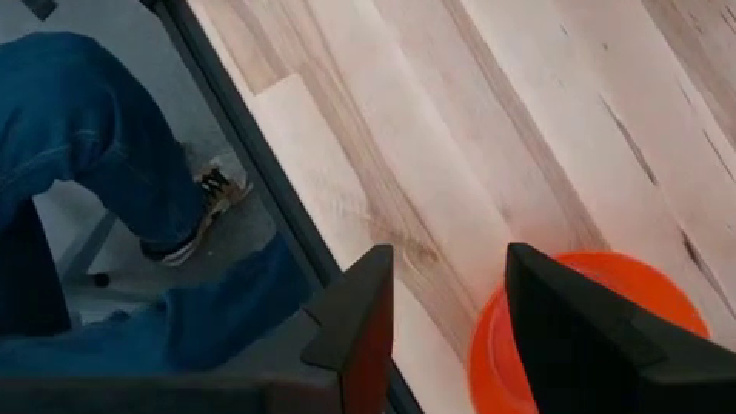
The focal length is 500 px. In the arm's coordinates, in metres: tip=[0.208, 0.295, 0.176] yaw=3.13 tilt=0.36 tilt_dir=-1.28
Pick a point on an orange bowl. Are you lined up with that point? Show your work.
Orange bowl: pixel (502, 402)
Spot straight below the gripper: (454, 203)
Error right in the image ≈ 0.027 m
Error up in the image ≈ -0.111 m
Image right, in the arm's axes = (cos(yaw), sin(yaw)) = (cos(3.13), sin(3.13)) = (-1.000, 0.012)
Image up, in the arm's axes = (-sin(yaw), cos(yaw)) = (-0.012, -1.000)
Move = error right * image right + error up * image up = 0.027 * (-1.000, 0.012) + (-0.111) * (-0.012, -1.000) = (-0.026, 0.111) m
Goal = tip + move = (0.208, 0.295) + (-0.026, 0.111) = (0.182, 0.406) m
Distance to move = sqrt((-0.026)^2 + 0.111^2) = 0.114 m
Lined up (within 0.02 m)? 0.114 >= 0.02, so no
